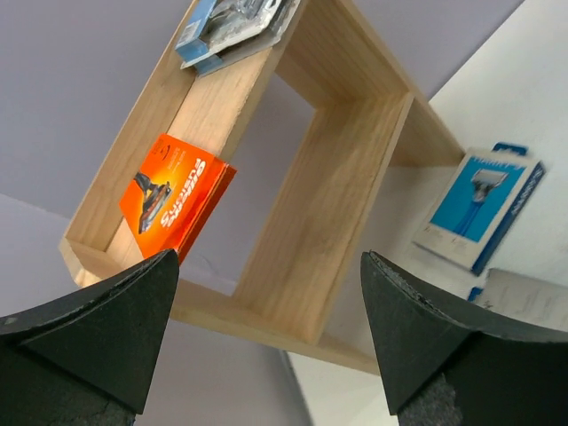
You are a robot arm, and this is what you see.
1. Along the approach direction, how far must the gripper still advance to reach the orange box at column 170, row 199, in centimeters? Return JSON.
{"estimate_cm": 11.8}
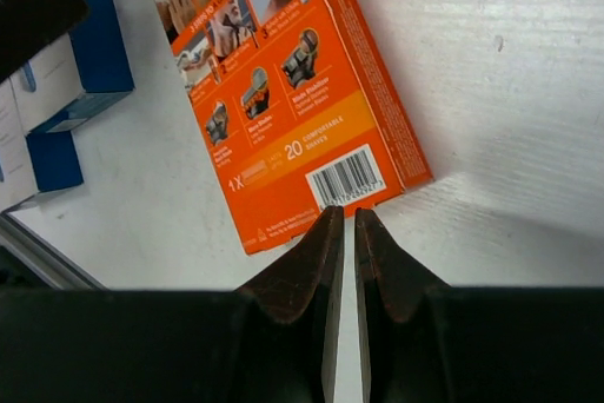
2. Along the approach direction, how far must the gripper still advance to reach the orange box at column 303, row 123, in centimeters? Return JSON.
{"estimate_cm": 4.8}
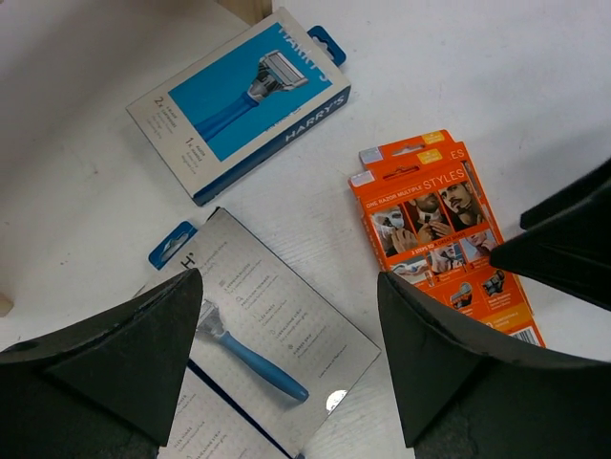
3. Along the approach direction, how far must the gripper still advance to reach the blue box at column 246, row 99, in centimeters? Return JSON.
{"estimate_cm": 24.4}
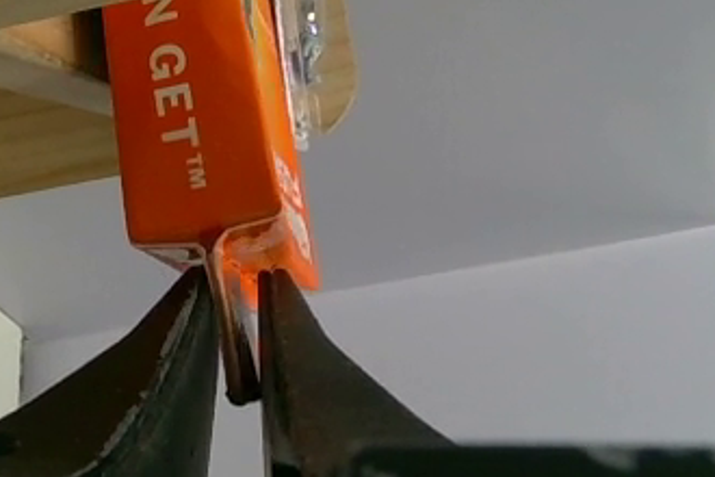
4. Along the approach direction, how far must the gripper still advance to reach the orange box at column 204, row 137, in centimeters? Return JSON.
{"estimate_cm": 1.1}
